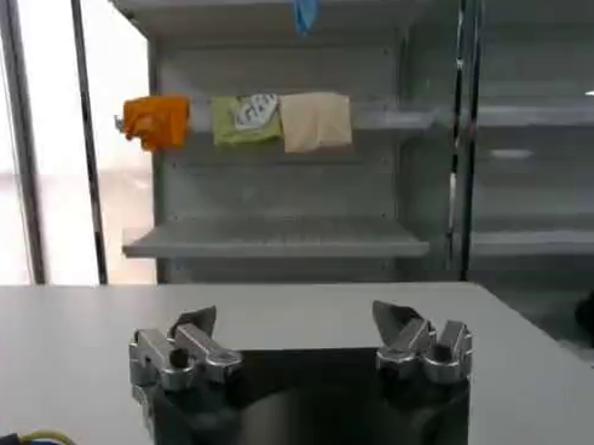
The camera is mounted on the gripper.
* **depth order pixel (57, 136) vs pixel (410, 94) - farther:** Pixel (57, 136).
* **depth order pixel (447, 53) vs pixel (265, 294) - farther:** Pixel (447, 53).
* **depth order pixel (105, 28) vs pixel (593, 33) - farther:** Pixel (105, 28).
* **distance from camera to pixel (382, 132):** 1.16 m.
* **straight-line distance pixel (265, 294) to pixel (57, 136):** 1.62 m.
